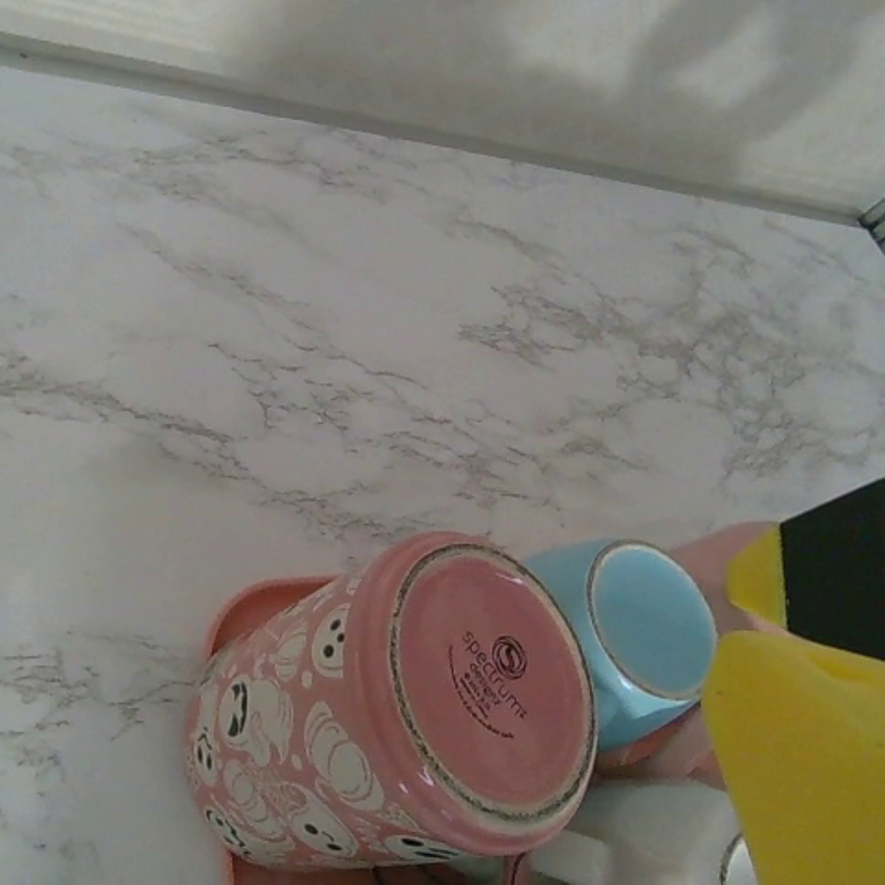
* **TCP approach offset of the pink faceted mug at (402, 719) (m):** 0.049
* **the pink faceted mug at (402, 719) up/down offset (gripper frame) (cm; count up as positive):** -7.0
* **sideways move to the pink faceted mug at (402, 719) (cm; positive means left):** -1.3
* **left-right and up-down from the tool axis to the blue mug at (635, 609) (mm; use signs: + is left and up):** -99, -101
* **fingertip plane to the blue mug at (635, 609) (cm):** 12.1
